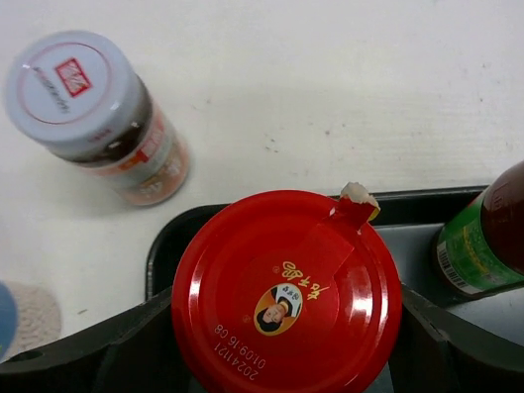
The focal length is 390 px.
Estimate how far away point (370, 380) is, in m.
0.088
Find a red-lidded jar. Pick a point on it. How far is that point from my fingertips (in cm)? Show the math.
Where the fingertips would meet: pixel (291, 286), depth ≈ 14.9 cm
Red-lidded jar: pixel (287, 291), depth ≈ 10.5 cm
Forward = object depth - fingertip depth = 10.5 - 14.9 = -4.4 cm
Right of the fingertips ≈ 0.0 cm
Down from the fingertips ≈ -0.3 cm
Straight-line distance = √(forward² + right² + down²) = √((-4.4)² + 0.0² + (-0.3)²) = 4.4 cm
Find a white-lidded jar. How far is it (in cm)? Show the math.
Location: (76, 98)
Edges: (70, 162), (133, 71)
Size in the image = √((133 - 70)² + (162 - 71)²) = 111 px
Real size ≈ 5.5 cm
Distance from the camera = focal length · real size / size in the image = 390 · 5.5 / 111 = 19.3 cm
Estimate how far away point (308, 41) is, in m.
0.295
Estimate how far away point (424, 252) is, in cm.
25.3
